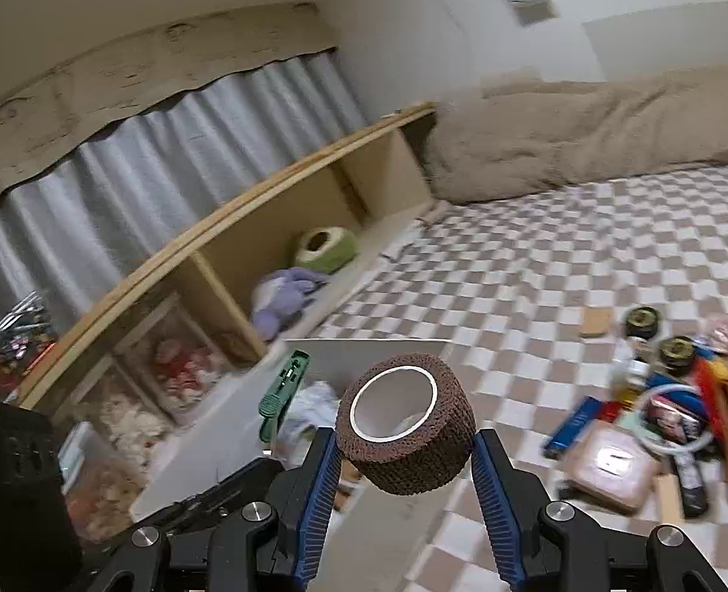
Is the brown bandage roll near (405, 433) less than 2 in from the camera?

No.

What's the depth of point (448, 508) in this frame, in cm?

30.9

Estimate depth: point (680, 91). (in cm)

60.9

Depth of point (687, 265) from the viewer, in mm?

397

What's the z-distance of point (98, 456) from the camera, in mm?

372

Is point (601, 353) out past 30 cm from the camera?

Yes.

